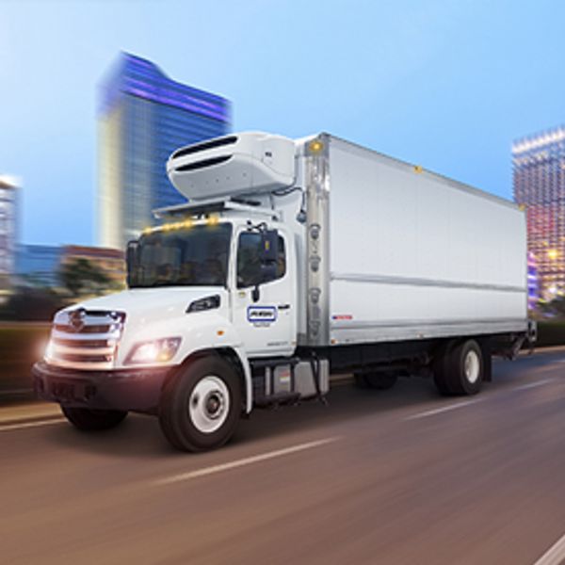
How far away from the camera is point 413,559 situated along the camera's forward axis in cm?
364

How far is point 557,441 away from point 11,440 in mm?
6191

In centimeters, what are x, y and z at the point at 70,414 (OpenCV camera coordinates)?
(-251, 156, 716)

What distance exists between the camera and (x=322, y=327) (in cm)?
761

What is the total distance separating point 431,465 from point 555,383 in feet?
25.6

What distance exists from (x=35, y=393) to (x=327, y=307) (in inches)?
139

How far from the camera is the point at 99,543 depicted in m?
3.84

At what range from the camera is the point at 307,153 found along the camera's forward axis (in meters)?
7.73

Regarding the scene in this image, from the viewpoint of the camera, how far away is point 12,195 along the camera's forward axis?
226 ft

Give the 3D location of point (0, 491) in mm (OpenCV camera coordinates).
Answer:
(-2327, 1721, 4996)

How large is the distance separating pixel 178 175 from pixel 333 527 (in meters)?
5.67

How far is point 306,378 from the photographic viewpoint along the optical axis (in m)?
7.57

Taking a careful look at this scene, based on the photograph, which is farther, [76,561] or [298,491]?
[298,491]

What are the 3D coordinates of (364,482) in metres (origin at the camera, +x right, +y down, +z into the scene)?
(0.71, 1.72, 5.21)

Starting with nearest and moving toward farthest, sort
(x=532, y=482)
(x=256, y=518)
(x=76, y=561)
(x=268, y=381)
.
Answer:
(x=76, y=561)
(x=256, y=518)
(x=532, y=482)
(x=268, y=381)

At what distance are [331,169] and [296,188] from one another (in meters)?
0.53

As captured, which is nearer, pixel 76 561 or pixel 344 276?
pixel 76 561

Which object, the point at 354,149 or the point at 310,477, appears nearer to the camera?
the point at 310,477

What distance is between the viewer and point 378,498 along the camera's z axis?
15.7 feet

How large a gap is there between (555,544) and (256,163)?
530 cm

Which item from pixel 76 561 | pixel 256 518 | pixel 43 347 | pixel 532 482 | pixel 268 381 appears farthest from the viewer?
pixel 43 347

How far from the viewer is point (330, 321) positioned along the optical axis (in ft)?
25.3

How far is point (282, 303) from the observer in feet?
24.3
